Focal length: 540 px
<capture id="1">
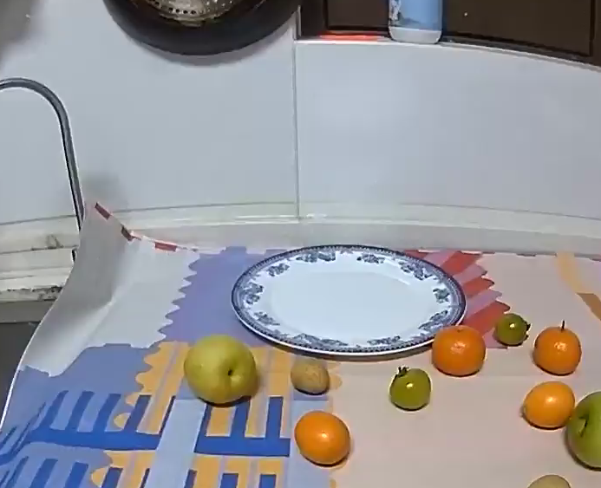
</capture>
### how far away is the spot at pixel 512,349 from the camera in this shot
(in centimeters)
I'd estimate 42.0cm.

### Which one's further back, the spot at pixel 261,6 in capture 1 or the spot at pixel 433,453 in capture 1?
The spot at pixel 261,6 in capture 1, I'd say.

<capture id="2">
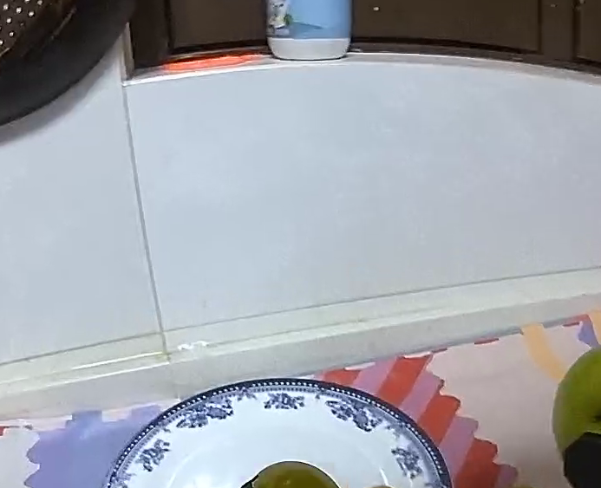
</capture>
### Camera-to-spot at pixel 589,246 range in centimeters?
Approximately 46.3cm.

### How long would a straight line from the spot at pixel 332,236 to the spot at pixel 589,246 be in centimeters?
Estimated: 26.5cm.

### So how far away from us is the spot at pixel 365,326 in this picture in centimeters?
The camera is 41.1cm from the spot at pixel 365,326.

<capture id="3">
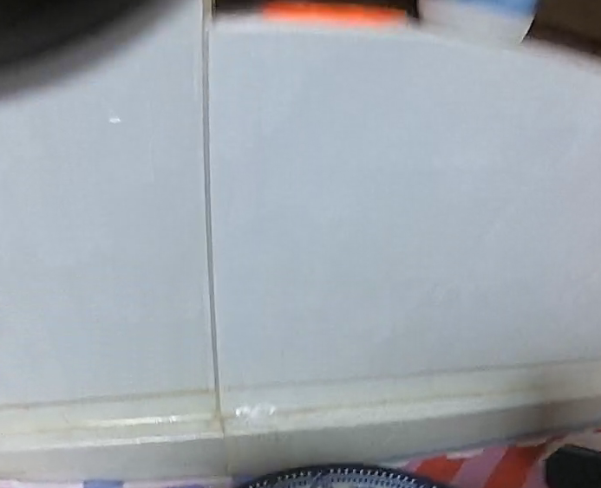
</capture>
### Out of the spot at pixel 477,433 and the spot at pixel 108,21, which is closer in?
The closer one is the spot at pixel 108,21.

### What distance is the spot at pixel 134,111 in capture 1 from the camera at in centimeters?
Approximately 56.4cm.

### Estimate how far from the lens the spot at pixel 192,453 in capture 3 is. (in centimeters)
Looks like 26.5cm.

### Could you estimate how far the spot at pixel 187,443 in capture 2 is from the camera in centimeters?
Close to 33.7cm.

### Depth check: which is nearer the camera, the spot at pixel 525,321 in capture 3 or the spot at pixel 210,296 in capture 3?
The nearer one is the spot at pixel 210,296 in capture 3.

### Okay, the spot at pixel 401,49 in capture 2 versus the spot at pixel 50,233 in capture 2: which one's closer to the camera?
Going with the spot at pixel 50,233 in capture 2.

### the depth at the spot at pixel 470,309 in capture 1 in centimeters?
Somewhere near 48.6cm.

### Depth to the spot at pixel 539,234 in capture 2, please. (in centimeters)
Maybe 44.1cm.

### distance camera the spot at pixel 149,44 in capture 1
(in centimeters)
About 52.9cm from the camera.

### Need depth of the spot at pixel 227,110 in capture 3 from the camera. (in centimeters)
Around 21.1cm.

